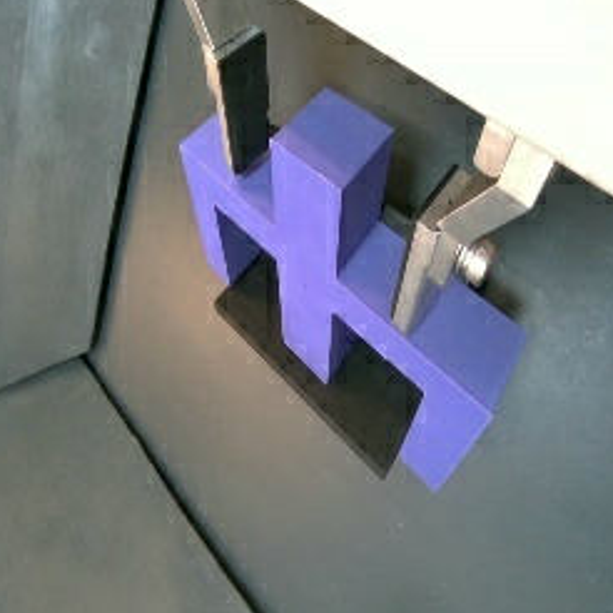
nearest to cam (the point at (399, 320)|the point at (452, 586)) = the point at (399, 320)
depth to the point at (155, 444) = 33.0 cm
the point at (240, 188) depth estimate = 16.7 cm
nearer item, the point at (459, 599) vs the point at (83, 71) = the point at (459, 599)
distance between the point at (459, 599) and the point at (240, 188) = 19.2 cm
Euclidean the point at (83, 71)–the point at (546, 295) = 32.1 cm
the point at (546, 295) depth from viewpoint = 17.4 cm
